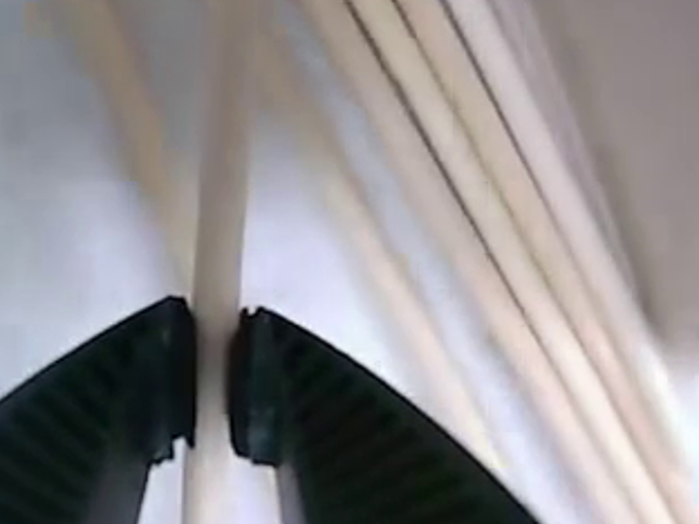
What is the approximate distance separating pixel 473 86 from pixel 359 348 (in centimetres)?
4.5

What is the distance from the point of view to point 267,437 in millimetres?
119

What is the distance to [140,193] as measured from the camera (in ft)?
0.486

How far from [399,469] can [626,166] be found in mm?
77

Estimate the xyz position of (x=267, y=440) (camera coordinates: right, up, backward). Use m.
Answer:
(-0.010, -0.021, -0.119)

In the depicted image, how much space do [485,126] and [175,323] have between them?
61 millimetres

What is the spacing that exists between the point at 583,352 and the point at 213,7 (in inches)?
3.24

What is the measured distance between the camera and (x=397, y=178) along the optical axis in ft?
0.520

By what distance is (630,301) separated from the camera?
0.173 metres

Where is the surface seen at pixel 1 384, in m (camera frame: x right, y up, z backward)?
(-0.051, -0.018, -0.147)

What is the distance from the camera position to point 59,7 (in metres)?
0.140

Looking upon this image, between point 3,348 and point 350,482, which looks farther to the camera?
point 3,348

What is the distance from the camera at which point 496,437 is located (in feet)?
0.560

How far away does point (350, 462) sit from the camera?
105 mm

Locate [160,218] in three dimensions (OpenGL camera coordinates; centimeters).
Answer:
(-2.8, 0.6, -14.9)

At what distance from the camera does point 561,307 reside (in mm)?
170

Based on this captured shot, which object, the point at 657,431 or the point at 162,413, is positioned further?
the point at 657,431

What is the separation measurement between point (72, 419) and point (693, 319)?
0.101 metres

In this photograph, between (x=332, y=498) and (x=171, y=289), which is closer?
(x=332, y=498)

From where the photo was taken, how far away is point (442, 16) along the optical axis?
0.510 feet

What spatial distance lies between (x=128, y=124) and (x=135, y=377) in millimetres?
44
